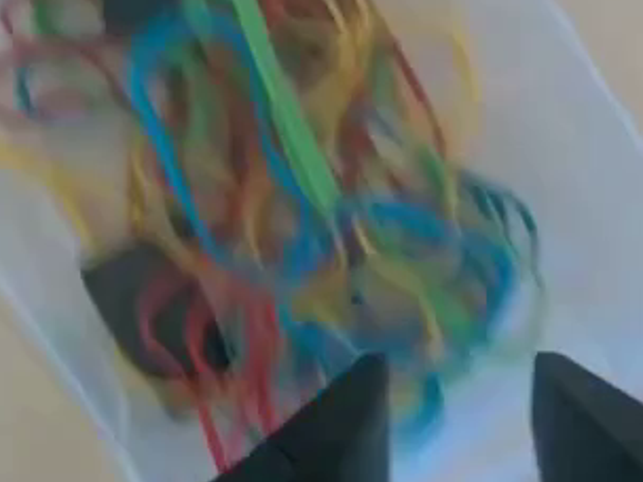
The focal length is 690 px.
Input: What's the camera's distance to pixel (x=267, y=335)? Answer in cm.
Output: It's about 19.0 cm away.
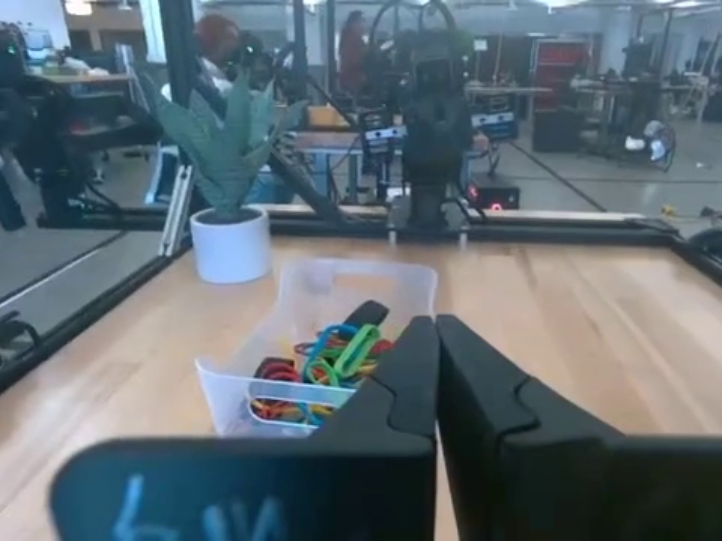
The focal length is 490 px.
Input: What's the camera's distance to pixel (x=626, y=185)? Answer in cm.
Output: It's about 337.8 cm away.
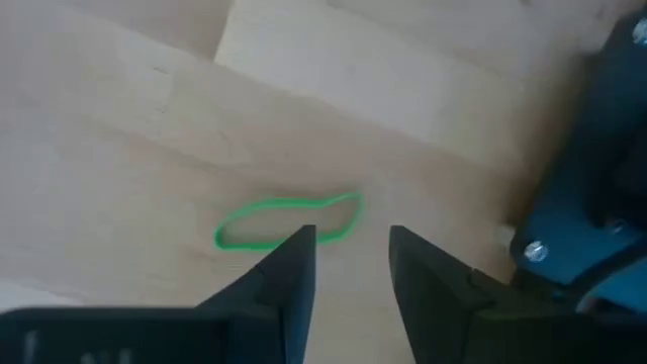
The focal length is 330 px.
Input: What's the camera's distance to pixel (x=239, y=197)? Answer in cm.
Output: It's about 16.8 cm away.
